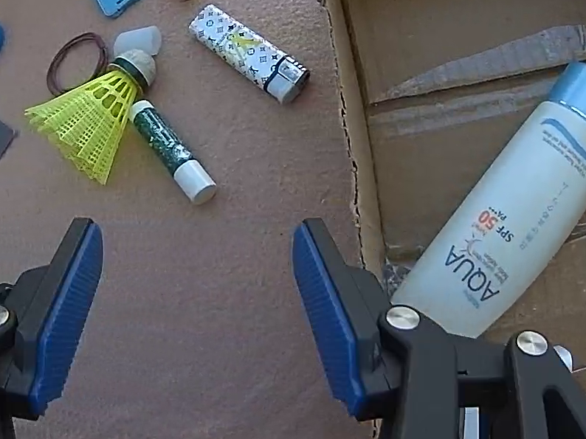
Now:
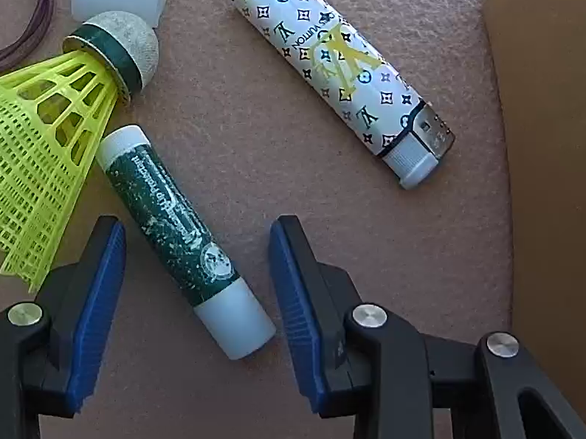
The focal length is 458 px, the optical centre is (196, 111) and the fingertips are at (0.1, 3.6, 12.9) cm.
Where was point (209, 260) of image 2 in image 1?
[177, 151]
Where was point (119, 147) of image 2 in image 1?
[137, 110]
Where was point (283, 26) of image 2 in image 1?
[210, 38]
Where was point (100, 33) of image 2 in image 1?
[122, 60]
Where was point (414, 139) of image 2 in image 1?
[279, 76]
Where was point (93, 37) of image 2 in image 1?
[119, 63]
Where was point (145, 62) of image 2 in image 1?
[146, 71]
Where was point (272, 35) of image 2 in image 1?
[207, 43]
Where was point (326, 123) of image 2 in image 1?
[241, 81]
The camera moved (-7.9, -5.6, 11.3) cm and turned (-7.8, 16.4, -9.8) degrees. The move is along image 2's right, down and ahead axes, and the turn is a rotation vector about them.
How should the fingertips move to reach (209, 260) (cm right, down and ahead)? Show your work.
Match in image 1: (177, 151)
Lens distortion: small
Without the rotation = (177, 151) rotated by (7.8, -16.4, 9.8) degrees = (39, 73)
Shift in y = 73 - 260 = -187 px
Pixels from centre = 73 - 111 = -38 px
Depth = (focal length · move down - pixels from centre · move ahead) / shift = (458 · (-5.6) - (-38) · 11.3) / (-187) = (-2564.8 - (-429.4)) / (-187) = -2135.4 / (-187) = 11.4 cm
Right of the camera ≈ 0.3 cm
Down from the camera ≈ 3.9 cm
From the fingertips = (right, down, depth) - fingertips = (0.3, 3.9, 11.4) - (0.1, 3.6, 12.9) = (0.2, 0.3, -1.5) cm
Between the fingers? yes
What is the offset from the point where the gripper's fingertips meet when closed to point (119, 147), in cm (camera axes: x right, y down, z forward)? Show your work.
Match in image 1: (137, 110)
Lens distortion: small
Without the rotation = (137, 110) rotated by (7.8, -16.4, 9.8) degrees = (0, 21)
Shift in y = 21 - 147 = -126 px
Pixels from centre = 21 - 111 = -90 px
Depth = (focal length · move down - pixels from centre · move ahead) / shift = (458 · (-5.6) - (-90) · 11.3) / (-126) = (-2564.8 - (-1017)) / (-126) = -1547.8 / (-126) = 12.3 cm
Right of the camera = (x - centre x) · depth / focal length = (119 - 196) · 12.3 / 458 = -2.1 cm
Down from the camera = (y - centre y) · depth / focal length = (147 - 111) · 12.3 / 458 = 1.0 cm
From the fingertips = (right, down, depth) - fingertips = (-2.1, 1.0, 12.3) - (0.1, 3.6, 12.9) = (-2.2, -2.6, -0.6) cm
Between the fingers? no
